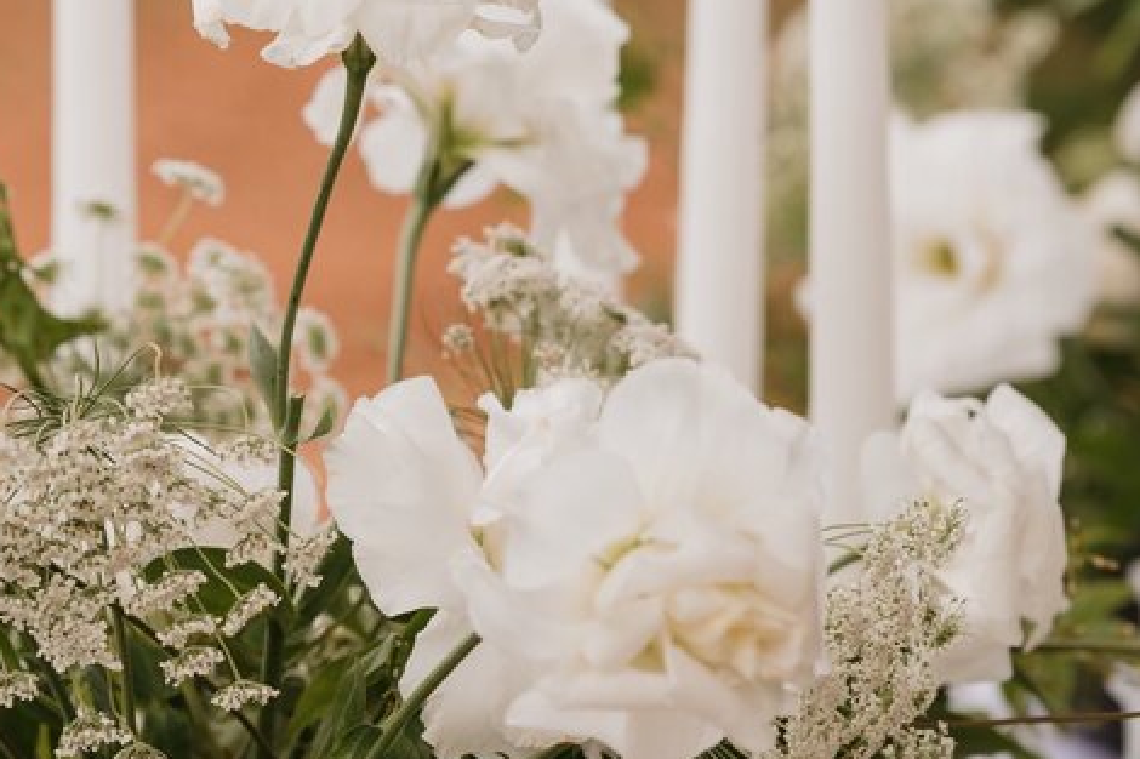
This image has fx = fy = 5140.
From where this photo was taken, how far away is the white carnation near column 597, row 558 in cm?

Depth: 83.2 cm.

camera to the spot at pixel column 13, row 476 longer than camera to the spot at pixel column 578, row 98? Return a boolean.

False

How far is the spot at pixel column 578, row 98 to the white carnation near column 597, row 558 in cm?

They're about 23.2 cm apart.

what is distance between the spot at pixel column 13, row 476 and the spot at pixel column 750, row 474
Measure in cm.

Around 13.3 cm, point to point.

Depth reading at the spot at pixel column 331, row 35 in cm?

Roughly 90.2 cm.

